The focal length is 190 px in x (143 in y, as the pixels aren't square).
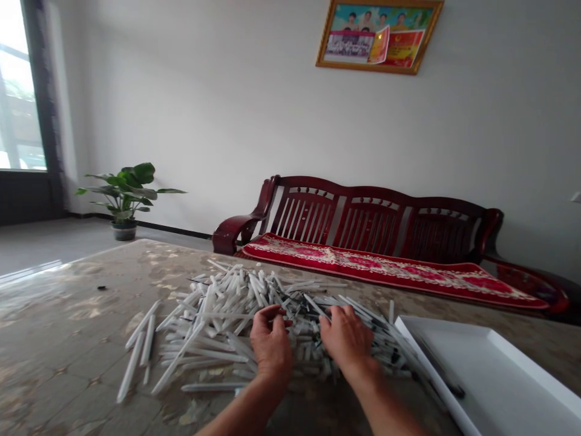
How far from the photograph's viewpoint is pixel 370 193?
145.5 centimetres

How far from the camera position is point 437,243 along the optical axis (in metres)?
1.41

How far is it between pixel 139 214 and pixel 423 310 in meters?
2.04

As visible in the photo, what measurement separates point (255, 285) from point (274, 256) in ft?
1.70

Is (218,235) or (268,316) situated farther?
(218,235)

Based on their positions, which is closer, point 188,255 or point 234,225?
point 188,255

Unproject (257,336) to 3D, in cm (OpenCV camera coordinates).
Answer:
(-5.2, 25.7, 31.9)

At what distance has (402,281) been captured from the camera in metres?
0.96

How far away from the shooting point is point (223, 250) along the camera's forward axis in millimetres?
1006

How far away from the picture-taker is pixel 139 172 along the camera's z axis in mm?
1603

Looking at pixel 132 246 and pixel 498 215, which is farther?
pixel 498 215

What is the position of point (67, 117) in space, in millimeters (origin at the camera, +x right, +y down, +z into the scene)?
(-1890, -1136, 1679)

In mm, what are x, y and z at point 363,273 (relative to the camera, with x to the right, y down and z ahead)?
(383, 384, 992)

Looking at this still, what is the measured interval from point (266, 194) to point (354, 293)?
1.11 metres

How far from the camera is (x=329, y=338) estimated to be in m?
0.34

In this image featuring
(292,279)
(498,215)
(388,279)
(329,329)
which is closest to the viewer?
(329,329)

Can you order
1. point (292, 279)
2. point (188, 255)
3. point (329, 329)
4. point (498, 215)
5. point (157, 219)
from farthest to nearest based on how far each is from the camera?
1. point (157, 219)
2. point (498, 215)
3. point (188, 255)
4. point (292, 279)
5. point (329, 329)

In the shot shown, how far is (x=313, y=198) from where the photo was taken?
4.859ft

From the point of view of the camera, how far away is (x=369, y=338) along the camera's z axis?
0.34 m

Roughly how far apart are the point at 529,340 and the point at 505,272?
89.9 centimetres

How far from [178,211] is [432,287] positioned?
196.1 centimetres

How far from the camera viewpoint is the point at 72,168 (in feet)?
6.28

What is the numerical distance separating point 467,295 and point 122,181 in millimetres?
2382
